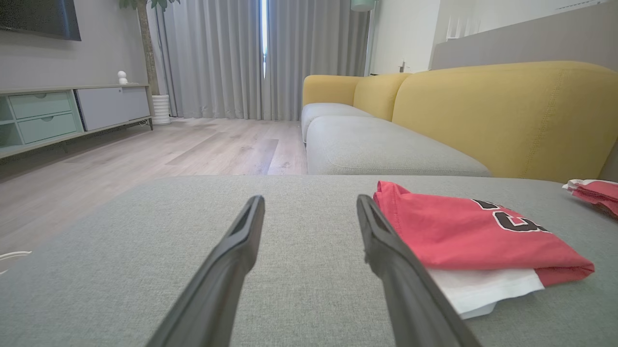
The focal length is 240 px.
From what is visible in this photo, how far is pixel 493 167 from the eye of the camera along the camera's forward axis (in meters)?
0.78

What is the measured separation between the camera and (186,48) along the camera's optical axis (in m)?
3.30

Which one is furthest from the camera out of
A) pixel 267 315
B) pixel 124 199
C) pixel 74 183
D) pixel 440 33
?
pixel 440 33

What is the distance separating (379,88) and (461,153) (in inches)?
50.50

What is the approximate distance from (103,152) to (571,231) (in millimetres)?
2550

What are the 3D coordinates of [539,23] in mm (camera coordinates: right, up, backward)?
(964, 672, -918)

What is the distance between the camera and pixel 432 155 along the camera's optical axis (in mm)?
765

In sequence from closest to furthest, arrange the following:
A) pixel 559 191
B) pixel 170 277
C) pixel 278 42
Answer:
pixel 170 277
pixel 559 191
pixel 278 42

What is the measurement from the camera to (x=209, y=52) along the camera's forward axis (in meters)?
3.33

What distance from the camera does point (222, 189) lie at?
1.380ft

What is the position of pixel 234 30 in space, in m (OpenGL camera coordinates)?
(-1.044, 2.156, -3.238)

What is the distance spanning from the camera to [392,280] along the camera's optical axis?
0.238ft

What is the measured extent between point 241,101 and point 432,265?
3.83 meters

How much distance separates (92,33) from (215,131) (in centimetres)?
142.9

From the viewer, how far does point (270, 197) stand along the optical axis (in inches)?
15.05

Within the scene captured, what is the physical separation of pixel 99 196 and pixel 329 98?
2.33 m

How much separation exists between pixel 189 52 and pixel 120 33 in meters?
0.92

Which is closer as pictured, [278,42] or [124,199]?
[124,199]

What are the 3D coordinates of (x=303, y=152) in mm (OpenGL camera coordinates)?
(-49, 273, -2055)

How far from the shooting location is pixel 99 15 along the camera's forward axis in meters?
2.18

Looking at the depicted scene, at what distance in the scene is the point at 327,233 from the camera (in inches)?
11.71

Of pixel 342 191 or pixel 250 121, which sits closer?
pixel 342 191

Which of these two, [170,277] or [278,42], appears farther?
[278,42]
